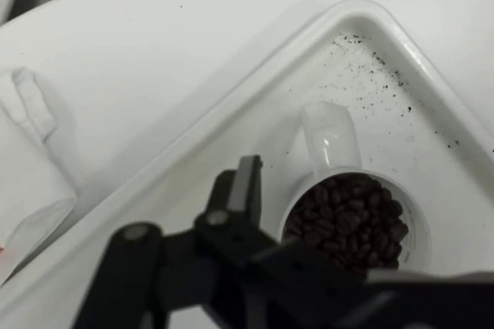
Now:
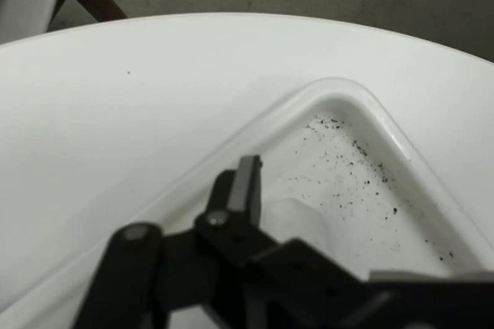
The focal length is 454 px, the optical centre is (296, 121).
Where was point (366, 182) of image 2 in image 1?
[385, 87]
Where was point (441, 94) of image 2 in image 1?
[450, 7]
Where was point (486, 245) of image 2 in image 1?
[485, 131]
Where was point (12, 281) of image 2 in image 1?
[112, 175]
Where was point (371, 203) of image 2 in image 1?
[389, 104]
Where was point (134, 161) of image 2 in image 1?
[192, 79]
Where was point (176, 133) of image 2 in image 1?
[224, 55]
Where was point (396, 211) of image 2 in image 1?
[410, 109]
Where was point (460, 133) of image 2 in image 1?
[467, 41]
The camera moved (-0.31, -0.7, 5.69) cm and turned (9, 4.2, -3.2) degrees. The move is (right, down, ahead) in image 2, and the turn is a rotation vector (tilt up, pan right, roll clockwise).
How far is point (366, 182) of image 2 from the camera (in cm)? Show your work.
Match in image 1: (385, 87)
Lens distortion: small
With the camera's turn undone = (385, 87) rotated by (-9, -4.2, 3.2) degrees = (351, 162)
Disparity in y = 162 - 182 = -20 px
Pixels from centre = 162 - 121 = 41 px
Depth = (focal length * move down - pixels from centre * move ahead) / disparity = (454 * (-0.7) - 41 * 5.69) / (-20) = (-317.8 - 233.29) / (-20) = -551.09 / (-20) = 27.6 cm
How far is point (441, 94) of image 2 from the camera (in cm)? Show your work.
Match in image 1: (450, 7)
Lens distortion: small
With the camera's turn undone = (450, 7) rotated by (-9, -4.2, 3.2) degrees = (414, 90)
Disparity in x = 414 - 441 = -27 px
Pixels from centre = 414 - 296 = 118 px
Depth = (focal length * move right - pixels from centre * move ahead) / disparity = (454 * (-0.31) - 118 * 5.69) / (-27) = (-140.74 - 671.42) / (-27) = -812.16 / (-27) = 30.1 cm
